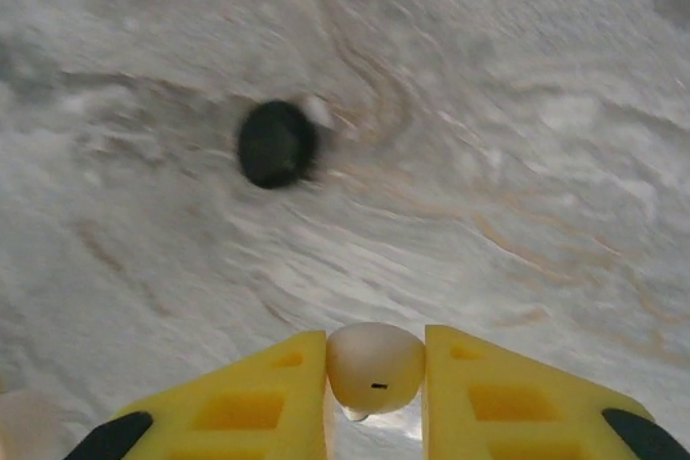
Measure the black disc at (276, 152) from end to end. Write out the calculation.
Physical span ≈ 4.6 cm
Edge pixels: (276, 101), (276, 187)
Span in pixels = 187 - 101 = 86 px
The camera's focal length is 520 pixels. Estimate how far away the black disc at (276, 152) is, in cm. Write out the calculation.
Depth = focal length * physical span / span in pixels = 520 * 4.6 / 86 = 27.8 cm
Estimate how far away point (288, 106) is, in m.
0.278
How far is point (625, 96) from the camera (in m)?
0.213
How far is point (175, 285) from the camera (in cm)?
33.1
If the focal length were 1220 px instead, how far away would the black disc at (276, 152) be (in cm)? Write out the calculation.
Depth = focal length * physical span / span in pixels = 1220 * 4.6 / 86 = 65.3 cm
